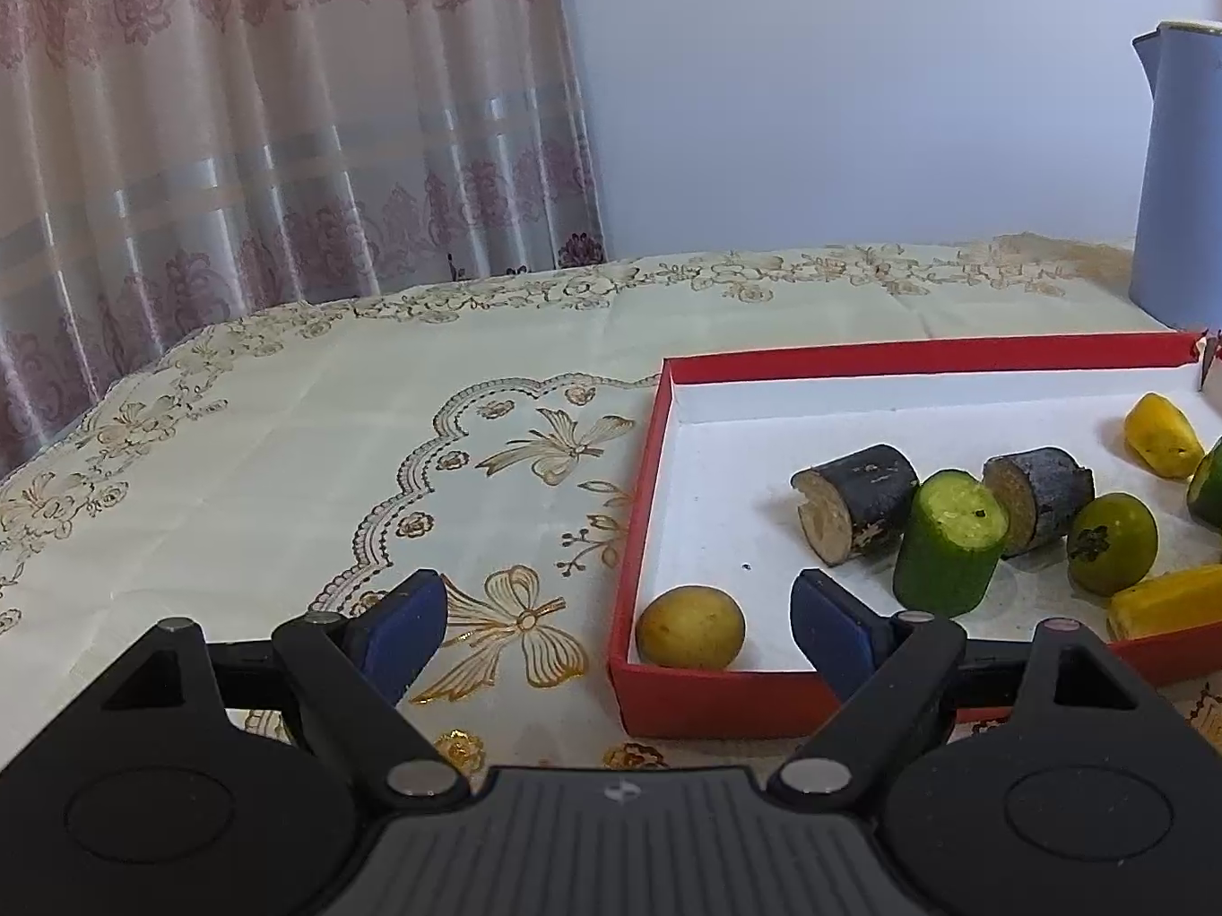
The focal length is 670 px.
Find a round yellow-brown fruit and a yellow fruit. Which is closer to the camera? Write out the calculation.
Round yellow-brown fruit: at (693, 626), depth ≈ 18.1 cm
Yellow fruit: at (1161, 436), depth ≈ 22.7 cm
Depths: 18.1 < 22.7
Closer: round yellow-brown fruit
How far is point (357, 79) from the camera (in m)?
0.832
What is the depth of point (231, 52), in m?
0.704
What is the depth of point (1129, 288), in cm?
42.7
